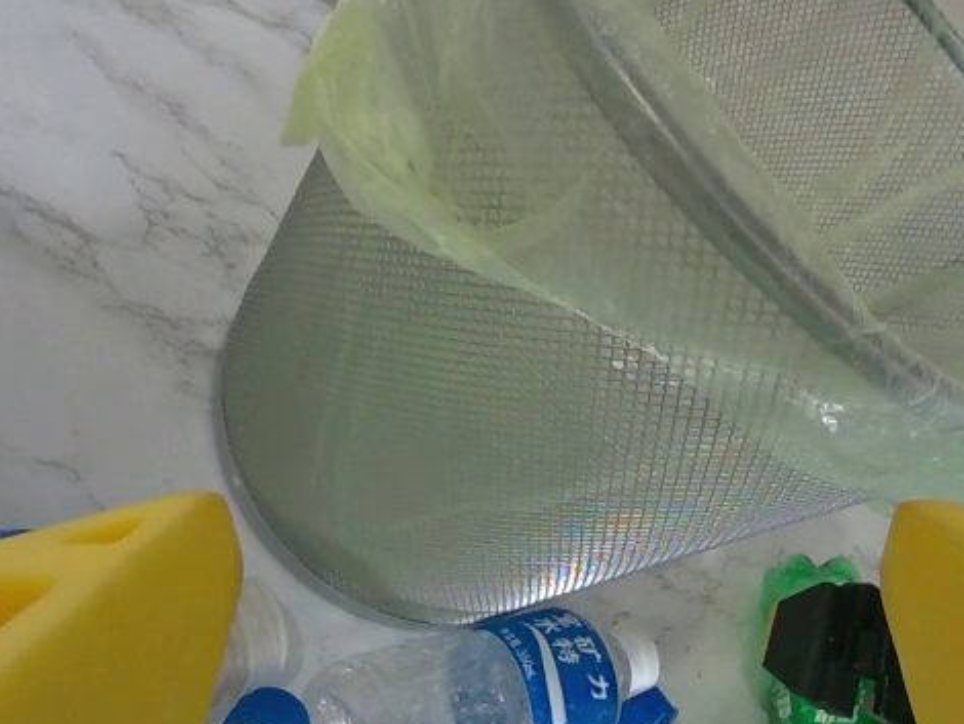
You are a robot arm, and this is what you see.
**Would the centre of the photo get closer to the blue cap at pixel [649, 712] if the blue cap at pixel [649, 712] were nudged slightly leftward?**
yes

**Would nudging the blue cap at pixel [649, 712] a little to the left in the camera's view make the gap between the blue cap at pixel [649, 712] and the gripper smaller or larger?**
smaller

